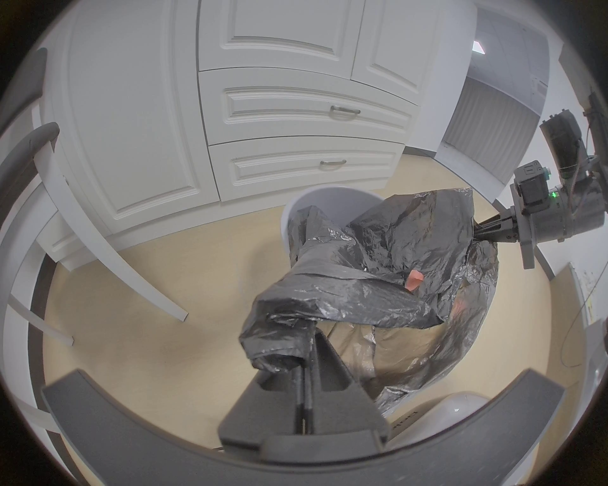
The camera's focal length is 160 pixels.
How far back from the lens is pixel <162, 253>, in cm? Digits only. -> 42.5
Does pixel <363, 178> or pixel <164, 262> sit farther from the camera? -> pixel <363, 178>
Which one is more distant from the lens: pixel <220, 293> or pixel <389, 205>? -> pixel <220, 293>
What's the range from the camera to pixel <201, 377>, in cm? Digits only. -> 25.0
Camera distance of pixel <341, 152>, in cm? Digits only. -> 53.4
